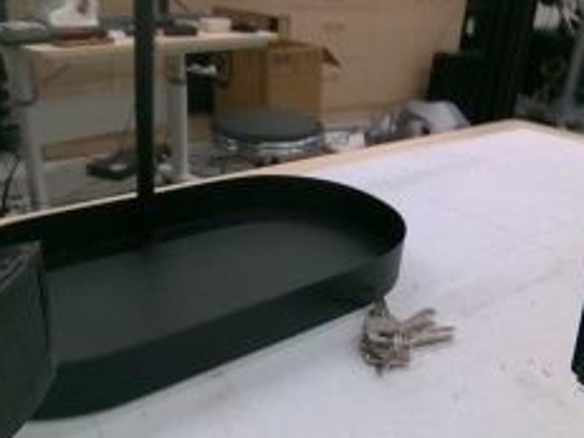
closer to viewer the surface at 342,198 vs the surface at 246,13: the surface at 342,198
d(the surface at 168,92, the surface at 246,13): 0.56 m
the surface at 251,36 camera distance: 1.74 m
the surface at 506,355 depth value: 0.29 m
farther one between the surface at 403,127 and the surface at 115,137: the surface at 403,127
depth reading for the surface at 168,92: 2.07 m
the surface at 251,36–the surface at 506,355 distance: 1.61 m
